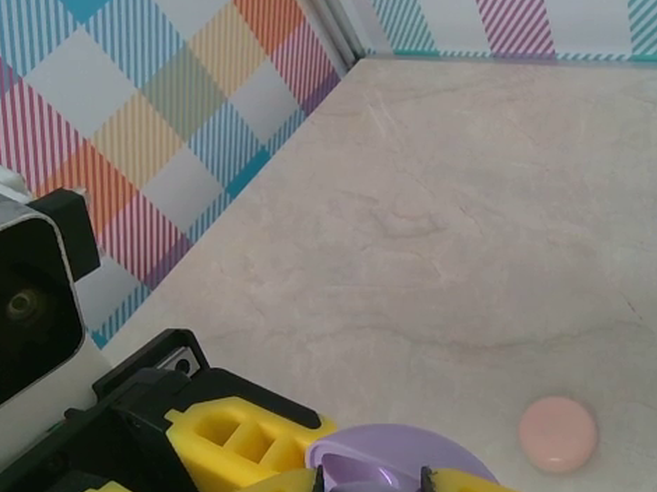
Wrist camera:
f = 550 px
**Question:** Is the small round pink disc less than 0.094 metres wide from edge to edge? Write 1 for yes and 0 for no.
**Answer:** 1

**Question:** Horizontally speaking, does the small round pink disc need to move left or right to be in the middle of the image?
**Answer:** left

